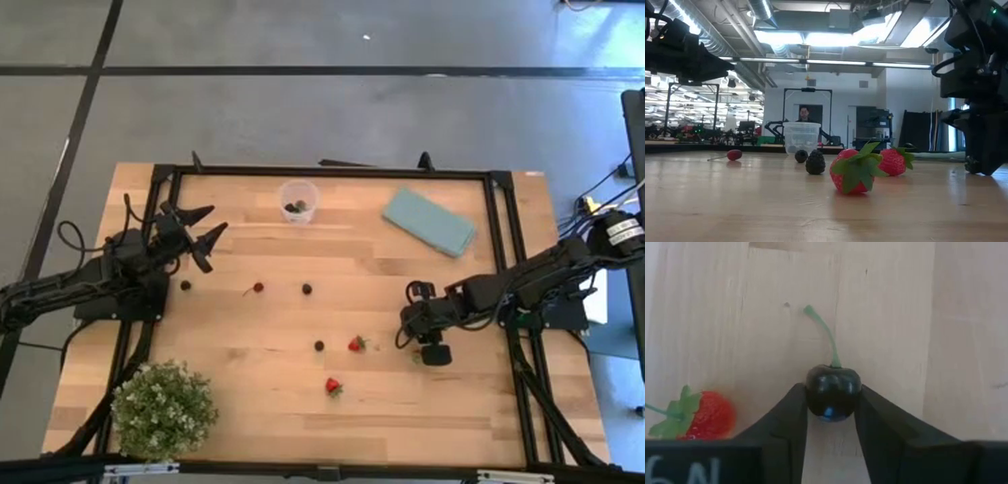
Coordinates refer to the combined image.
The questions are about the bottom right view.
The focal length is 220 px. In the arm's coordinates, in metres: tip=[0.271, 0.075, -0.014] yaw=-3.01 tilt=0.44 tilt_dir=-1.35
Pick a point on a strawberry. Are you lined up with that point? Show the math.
Strawberry: pixel (705, 416)
Spot straight below the gripper: (832, 397)
Gap right in the picture: about -0.053 m
Gap up in the picture: about -0.007 m
Picture right, in the arm's axes = (cos(yaw), sin(yaw)) = (cos(-3.01), sin(-3.01)) = (-0.991, -0.131)
Picture up, in the arm's axes = (-sin(yaw), cos(yaw)) = (0.131, -0.991)
Move = gap right * picture right + gap up * picture up = -0.053 * (-0.991, -0.131) + (-0.007) * (0.131, -0.991) = (0.052, 0.014) m
New position = tip + move = (0.271, 0.075) + (0.052, 0.014) = (0.323, 0.089) m
Distance to move = sqrt(0.052^2 + 0.014^2) = 0.054 m
Lined up (within 0.02 m)? 0.054 >= 0.02, so no
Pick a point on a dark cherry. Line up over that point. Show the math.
Dark cherry: pixel (832, 391)
Spot straight below the gripper: (832, 397)
Gap right in the picture: about -0.001 m
Gap up in the picture: about 0.003 m
Picture right, in the arm's axes = (cos(yaw), sin(yaw)) = (cos(-3.01), sin(-3.01)) = (-0.991, -0.131)
Picture up, in the arm's axes = (-sin(yaw), cos(yaw)) = (0.131, -0.991)
Move = gap right * picture right + gap up * picture up = -0.001 * (-0.991, -0.131) + 0.003 * (0.131, -0.991) = (0.001, -0.003) m
New position = tip + move = (0.271, 0.075) + (0.001, -0.003) = (0.272, 0.072) m
Distance to move = sqrt(0.001^2 + (-0.003)^2) = 0.003 m
Lined up before moving (within 0.02 m)? 0.003 < 0.02, so yes
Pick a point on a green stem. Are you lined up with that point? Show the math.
Green stem: pixel (835, 358)
Spot straight below the gripper: (832, 397)
Gap right in the picture: about 0.001 m
Gap up in the picture: about 0.018 m
Picture right, in the arm's axes = (cos(yaw), sin(yaw)) = (cos(-3.01), sin(-3.01)) = (-0.991, -0.131)
Picture up, in the arm's axes = (-sin(yaw), cos(yaw)) = (0.131, -0.991)
Move = gap right * picture right + gap up * picture up = 0.001 * (-0.991, -0.131) + 0.018 * (0.131, -0.991) = (0.001, -0.018) m
New position = tip + move = (0.271, 0.075) + (0.001, -0.018) = (0.272, 0.057) m
Distance to move = sqrt(0.001^2 + (-0.018)^2) = 0.018 m
Lined up (within 0.02 m)? 0.018 < 0.02, so yes
